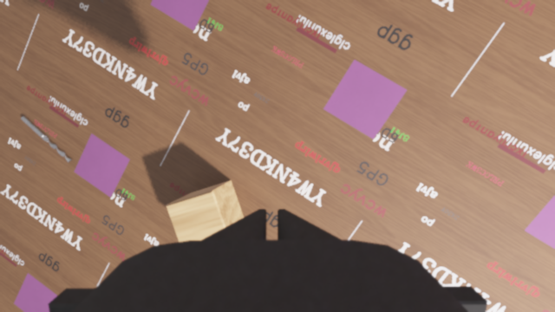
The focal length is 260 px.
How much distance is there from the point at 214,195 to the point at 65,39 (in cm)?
24.4

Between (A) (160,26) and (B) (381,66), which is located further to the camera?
(A) (160,26)

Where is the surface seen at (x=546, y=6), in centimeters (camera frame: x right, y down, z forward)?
(21.3, -11.8, 20.5)

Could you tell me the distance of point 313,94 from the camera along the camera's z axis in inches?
9.53

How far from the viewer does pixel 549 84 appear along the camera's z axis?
0.210 m

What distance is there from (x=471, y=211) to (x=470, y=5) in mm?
174

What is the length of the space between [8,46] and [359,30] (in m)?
0.382

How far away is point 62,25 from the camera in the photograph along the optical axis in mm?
279

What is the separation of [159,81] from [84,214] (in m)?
0.178

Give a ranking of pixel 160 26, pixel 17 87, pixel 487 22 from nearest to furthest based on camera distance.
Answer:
pixel 487 22
pixel 160 26
pixel 17 87

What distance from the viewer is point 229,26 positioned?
24.9 cm

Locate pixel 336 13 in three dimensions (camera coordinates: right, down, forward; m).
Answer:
(0.053, -0.127, 0.232)

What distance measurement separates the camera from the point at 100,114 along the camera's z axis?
0.926 feet

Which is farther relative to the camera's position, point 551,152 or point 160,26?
point 160,26

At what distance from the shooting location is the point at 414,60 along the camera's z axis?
225 mm

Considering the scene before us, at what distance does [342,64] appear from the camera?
23.5 centimetres

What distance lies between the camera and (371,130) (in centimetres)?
23.7

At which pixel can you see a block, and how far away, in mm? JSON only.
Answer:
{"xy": [205, 211], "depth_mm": 221}
